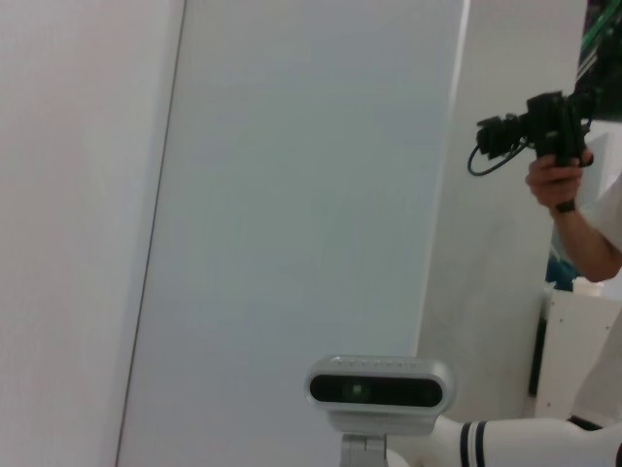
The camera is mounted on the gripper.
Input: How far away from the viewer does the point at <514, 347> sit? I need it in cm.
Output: 177.8 centimetres
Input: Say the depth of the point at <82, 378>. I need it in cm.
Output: 73.7 centimetres
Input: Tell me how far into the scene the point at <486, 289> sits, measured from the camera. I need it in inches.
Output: 70.7 inches
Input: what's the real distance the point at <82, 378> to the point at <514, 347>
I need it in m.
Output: 1.385 metres
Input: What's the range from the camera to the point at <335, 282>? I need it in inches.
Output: 31.7 inches
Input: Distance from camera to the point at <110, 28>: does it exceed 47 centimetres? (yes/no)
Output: yes
